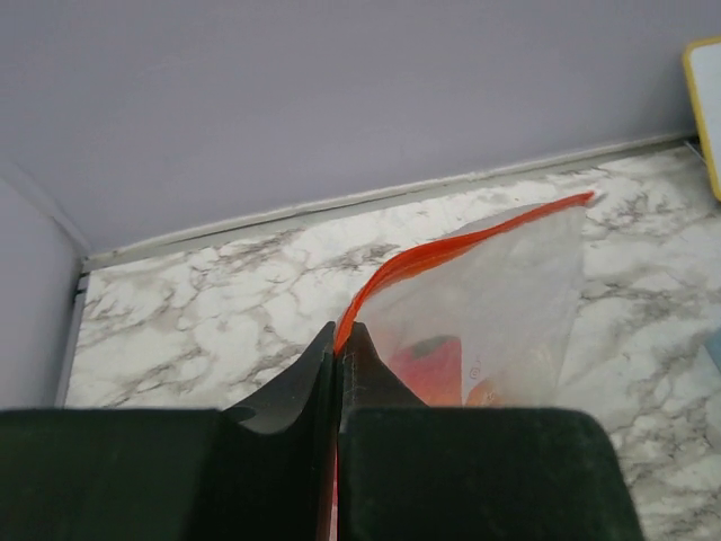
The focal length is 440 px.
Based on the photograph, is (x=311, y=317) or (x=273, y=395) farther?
(x=311, y=317)

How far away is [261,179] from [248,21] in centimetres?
21.1

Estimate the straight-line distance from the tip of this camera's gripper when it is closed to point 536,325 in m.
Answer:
0.42

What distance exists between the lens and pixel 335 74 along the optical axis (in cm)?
50.8

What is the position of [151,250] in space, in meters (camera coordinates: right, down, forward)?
(-0.312, -0.038, 0.644)

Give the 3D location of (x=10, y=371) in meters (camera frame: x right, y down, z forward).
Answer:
(-0.397, 0.106, 0.489)

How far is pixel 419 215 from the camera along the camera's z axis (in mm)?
627

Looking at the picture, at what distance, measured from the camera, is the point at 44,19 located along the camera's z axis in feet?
1.34

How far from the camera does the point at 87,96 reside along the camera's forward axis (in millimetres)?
473

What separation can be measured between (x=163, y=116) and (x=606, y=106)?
23.13 inches

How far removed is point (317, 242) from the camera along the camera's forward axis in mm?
618

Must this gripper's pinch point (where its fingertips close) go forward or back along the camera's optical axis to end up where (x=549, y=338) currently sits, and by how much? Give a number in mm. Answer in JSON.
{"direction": "forward", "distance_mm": 356}

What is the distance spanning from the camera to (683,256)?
0.55m

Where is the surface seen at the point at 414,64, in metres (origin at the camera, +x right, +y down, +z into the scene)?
(0.058, -0.248, 0.516)

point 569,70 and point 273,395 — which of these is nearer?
point 273,395

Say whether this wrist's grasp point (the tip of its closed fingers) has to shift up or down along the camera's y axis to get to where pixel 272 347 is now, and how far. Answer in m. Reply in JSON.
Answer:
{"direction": "down", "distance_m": 0.067}

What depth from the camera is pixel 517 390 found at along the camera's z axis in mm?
474

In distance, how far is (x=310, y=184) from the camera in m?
0.64

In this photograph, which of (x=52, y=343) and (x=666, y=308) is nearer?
(x=666, y=308)

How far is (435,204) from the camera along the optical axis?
0.64 metres

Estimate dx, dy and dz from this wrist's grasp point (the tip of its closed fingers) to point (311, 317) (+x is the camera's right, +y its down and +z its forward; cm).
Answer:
(-5.9, 3.2, 40.3)

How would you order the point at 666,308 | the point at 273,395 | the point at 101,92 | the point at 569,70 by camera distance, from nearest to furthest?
the point at 273,395, the point at 101,92, the point at 666,308, the point at 569,70

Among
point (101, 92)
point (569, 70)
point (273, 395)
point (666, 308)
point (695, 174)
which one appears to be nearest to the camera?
point (273, 395)

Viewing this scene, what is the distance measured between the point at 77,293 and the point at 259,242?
27.6 cm

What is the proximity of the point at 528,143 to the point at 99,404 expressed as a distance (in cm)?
66.5

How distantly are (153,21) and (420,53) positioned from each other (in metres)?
0.28

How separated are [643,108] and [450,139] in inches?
11.44
